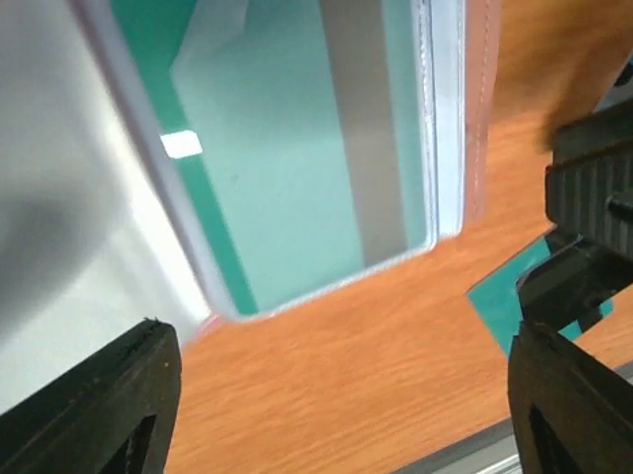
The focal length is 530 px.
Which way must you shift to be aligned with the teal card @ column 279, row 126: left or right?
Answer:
Left
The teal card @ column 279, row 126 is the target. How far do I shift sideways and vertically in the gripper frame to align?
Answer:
1.4 centimetres to the left and 3.0 centimetres up
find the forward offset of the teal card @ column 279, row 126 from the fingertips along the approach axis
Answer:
~3.2 centimetres
